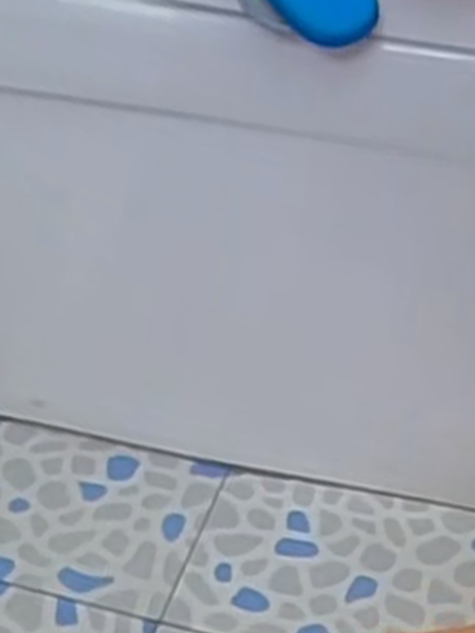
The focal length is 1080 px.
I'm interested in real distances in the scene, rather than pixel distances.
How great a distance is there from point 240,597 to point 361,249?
27.9cm

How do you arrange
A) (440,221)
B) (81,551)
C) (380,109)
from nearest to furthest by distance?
(380,109) → (440,221) → (81,551)

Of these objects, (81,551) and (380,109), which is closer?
(380,109)

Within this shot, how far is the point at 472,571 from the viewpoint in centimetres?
84.4

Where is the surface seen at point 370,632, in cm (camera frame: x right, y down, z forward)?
(9.9, 23.5, 80.4)

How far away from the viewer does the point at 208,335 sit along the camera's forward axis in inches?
35.85

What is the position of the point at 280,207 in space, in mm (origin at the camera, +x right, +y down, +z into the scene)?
(32, -81, 796)

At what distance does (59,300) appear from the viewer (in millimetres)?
908

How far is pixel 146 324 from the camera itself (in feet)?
2.993

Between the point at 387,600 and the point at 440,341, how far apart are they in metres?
0.208

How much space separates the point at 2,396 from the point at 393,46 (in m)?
0.484

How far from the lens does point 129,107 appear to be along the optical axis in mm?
752

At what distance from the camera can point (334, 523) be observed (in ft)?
2.916

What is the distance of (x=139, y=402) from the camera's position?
37.66 inches

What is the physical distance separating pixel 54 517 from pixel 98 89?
0.352 meters

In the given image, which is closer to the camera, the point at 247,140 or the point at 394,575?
the point at 247,140

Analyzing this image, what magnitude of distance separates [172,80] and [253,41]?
6.9cm

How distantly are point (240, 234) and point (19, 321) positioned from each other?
0.219 meters

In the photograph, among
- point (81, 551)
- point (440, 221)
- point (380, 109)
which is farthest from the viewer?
point (81, 551)

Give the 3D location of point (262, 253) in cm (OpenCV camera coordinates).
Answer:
(1.9, -4.9, 83.8)

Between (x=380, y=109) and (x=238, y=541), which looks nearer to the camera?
(x=380, y=109)

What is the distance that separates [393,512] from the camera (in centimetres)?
89.6

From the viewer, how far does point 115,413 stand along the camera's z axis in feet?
3.170
